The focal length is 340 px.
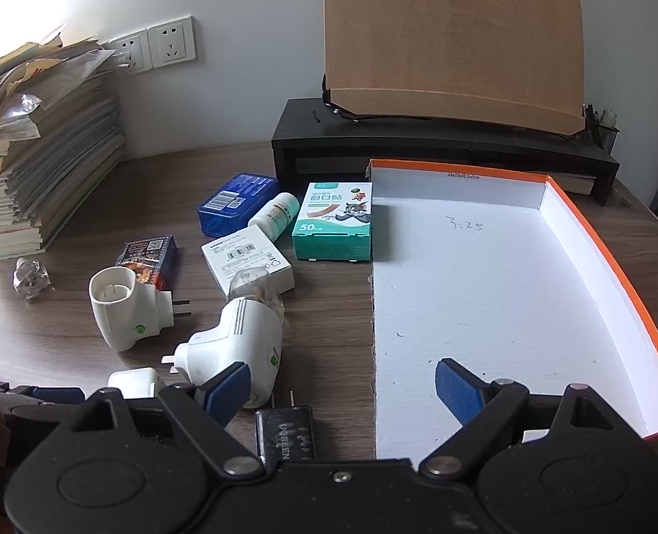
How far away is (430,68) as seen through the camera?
379 millimetres

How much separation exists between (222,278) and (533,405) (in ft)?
0.801

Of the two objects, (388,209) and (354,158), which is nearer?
(388,209)

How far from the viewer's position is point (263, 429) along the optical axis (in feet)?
0.595

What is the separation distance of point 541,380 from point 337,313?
169mm

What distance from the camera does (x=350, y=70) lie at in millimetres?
384

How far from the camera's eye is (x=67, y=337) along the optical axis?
257mm

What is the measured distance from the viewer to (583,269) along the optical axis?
0.287 m

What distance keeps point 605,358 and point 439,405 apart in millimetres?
162

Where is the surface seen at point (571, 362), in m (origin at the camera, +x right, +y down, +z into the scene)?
(0.193, 0.074, 0.218)

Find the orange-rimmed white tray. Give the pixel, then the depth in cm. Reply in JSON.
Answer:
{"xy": [510, 298], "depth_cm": 27.5}

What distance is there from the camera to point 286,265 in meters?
0.280

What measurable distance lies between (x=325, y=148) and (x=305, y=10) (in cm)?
25.6

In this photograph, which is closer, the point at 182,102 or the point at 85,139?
the point at 85,139

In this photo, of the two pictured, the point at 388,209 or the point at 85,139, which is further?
the point at 85,139

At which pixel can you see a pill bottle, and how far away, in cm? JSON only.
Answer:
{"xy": [276, 215], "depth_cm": 33.5}

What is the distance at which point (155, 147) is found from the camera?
576mm

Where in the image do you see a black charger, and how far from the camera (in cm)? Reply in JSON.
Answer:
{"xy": [285, 430], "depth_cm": 18.0}

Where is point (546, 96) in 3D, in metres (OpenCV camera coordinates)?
(0.308, -0.251, 0.381)

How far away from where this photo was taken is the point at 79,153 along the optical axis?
16.94 inches

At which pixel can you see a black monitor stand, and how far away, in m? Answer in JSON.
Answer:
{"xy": [433, 143], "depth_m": 0.368}

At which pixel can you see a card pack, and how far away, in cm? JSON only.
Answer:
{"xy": [148, 254], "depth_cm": 31.2}
